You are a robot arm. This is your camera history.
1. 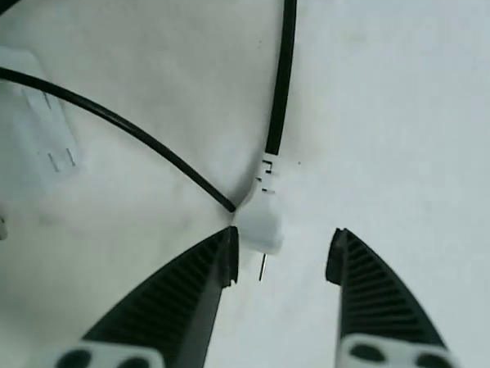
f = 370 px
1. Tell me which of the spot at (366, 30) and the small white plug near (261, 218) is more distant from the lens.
the small white plug near (261, 218)
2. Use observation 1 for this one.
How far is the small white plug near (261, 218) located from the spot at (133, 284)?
2.9 inches
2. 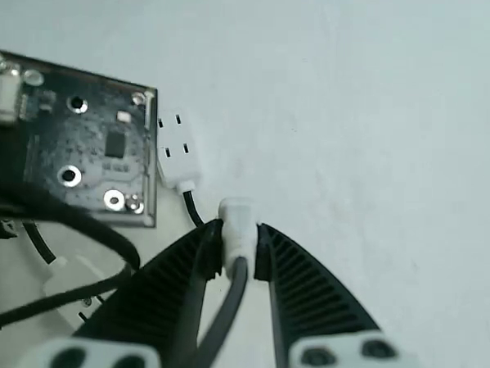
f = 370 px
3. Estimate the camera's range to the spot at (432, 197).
10.1 inches
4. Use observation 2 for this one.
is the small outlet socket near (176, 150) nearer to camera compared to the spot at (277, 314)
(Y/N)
N
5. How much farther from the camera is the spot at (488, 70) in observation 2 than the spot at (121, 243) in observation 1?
5.3 inches
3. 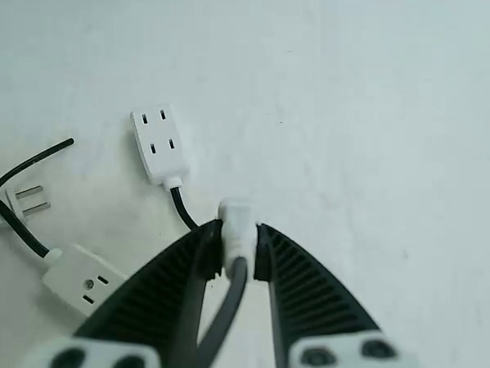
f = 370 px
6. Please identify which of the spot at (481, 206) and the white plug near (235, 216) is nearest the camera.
the white plug near (235, 216)
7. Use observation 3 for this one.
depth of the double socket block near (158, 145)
9.3 inches
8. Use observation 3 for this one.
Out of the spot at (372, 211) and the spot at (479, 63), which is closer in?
the spot at (372, 211)
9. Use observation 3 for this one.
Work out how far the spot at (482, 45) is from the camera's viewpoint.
12.1 inches
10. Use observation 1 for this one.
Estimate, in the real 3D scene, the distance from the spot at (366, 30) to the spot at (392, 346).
3.8 inches
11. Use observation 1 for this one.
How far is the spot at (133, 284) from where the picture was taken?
7.0 inches
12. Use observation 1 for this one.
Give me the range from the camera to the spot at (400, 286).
3.8 inches
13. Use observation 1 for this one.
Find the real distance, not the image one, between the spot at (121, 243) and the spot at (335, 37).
4.8 inches
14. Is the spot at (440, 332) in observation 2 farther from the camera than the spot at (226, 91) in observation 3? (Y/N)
N
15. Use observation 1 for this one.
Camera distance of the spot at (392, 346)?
3.0 inches
